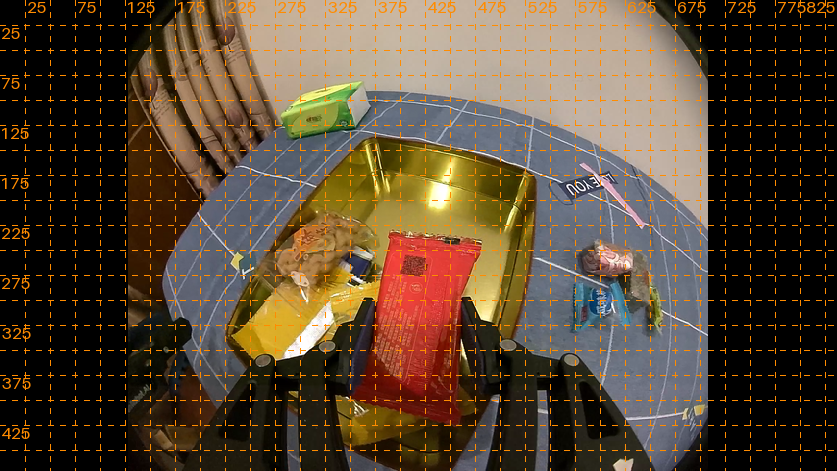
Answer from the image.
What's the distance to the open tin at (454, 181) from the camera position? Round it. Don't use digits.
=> Twenty-two centimetres.
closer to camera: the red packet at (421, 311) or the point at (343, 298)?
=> The red packet at (421, 311).
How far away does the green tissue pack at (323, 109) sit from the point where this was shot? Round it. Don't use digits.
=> Twenty-eight centimetres.
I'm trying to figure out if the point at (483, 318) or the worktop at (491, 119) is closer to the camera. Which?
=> The point at (483, 318).
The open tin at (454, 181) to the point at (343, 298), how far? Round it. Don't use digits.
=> Sixteen centimetres.
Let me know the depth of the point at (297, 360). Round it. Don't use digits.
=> Seven centimetres.
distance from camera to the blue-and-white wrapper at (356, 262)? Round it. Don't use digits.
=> Seventeen centimetres.
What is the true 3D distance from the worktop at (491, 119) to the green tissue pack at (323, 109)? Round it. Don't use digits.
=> Twenty-seven centimetres.
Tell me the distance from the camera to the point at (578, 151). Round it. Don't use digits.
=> Twenty-seven centimetres.
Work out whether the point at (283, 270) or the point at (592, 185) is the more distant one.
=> The point at (592, 185).
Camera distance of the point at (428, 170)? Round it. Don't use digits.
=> Twenty-two centimetres.
